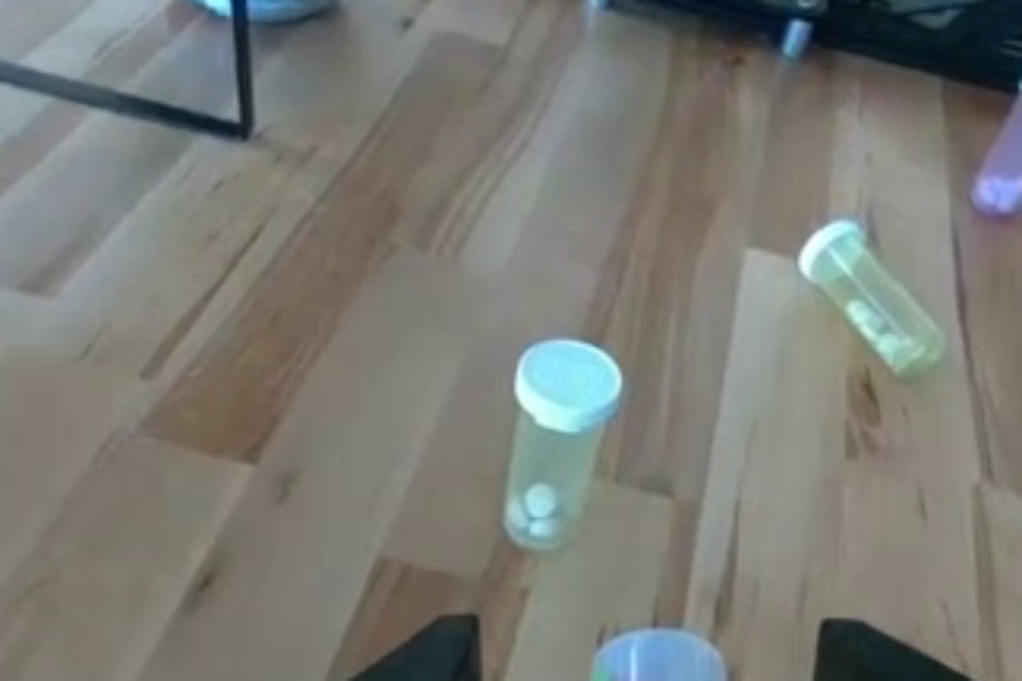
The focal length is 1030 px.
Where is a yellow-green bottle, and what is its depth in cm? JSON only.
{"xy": [894, 326], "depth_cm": 38.3}
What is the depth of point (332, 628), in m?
0.273
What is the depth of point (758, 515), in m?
0.323
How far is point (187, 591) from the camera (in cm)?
27.3
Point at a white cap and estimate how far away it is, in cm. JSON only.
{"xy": [572, 376], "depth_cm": 25.9}
